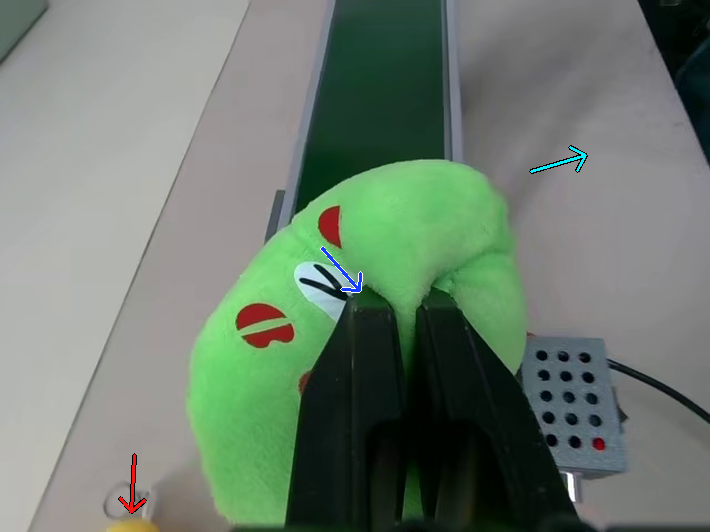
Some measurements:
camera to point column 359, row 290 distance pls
About 3.9 inches.
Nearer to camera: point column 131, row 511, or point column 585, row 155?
Point column 131, row 511.
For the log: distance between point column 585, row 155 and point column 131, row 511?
About 13.6 inches.
